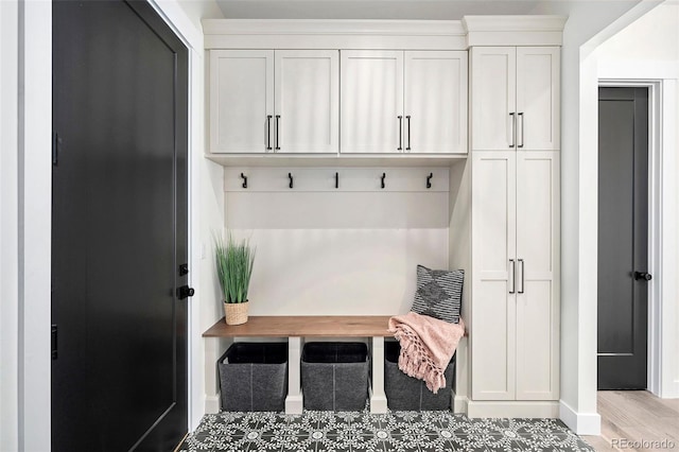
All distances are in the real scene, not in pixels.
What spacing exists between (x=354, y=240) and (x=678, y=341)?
2427 mm

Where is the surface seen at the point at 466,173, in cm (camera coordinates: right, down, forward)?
(83, -35, 246)

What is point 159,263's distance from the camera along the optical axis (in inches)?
73.7

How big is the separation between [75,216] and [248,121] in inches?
53.3

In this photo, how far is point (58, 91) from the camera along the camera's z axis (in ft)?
3.92

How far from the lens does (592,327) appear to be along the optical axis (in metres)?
2.23

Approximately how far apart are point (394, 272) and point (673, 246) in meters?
1.96

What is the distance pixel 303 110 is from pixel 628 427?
2.80 meters

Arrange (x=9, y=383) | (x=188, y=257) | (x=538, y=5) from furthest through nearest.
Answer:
1. (x=538, y=5)
2. (x=188, y=257)
3. (x=9, y=383)

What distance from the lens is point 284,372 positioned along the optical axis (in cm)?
242

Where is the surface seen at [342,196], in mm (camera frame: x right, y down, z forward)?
(20, -225, 2889)

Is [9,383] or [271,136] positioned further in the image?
[271,136]

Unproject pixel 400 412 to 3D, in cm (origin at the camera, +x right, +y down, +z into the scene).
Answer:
(40, 121, 243)

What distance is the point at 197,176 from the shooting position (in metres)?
2.29

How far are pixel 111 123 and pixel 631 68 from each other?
326 centimetres

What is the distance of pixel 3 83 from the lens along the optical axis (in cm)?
101

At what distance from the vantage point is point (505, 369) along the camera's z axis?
2.38 meters

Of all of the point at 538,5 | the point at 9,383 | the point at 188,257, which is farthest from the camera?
the point at 538,5

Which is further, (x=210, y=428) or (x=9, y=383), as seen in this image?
(x=210, y=428)

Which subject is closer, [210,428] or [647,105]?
[210,428]

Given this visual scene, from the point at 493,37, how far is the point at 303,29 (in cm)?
121

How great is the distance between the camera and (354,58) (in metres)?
2.42

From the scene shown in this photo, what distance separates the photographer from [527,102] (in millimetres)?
2373
